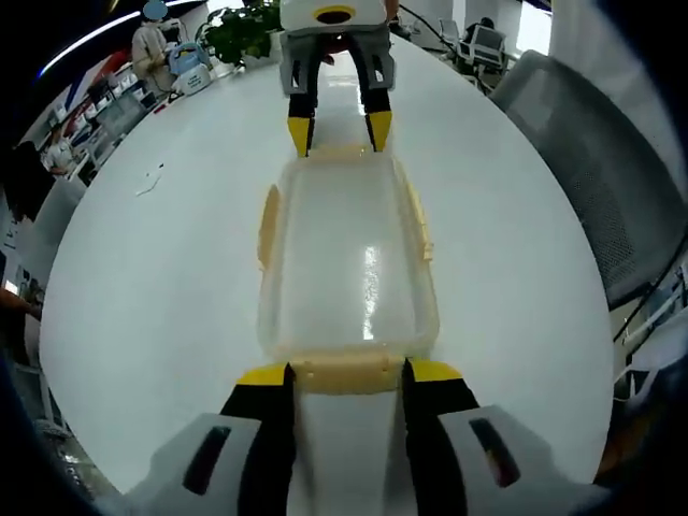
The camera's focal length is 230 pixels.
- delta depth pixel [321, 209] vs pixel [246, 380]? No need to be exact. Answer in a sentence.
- It's 89 mm farther away.
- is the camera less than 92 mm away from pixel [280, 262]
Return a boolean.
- False
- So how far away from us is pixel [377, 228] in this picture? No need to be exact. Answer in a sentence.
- The camera is 163 mm from pixel [377, 228].
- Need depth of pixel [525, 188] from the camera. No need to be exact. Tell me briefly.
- Roughly 186 mm from the viewpoint.
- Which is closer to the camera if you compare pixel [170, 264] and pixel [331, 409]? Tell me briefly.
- Looks like pixel [331, 409].
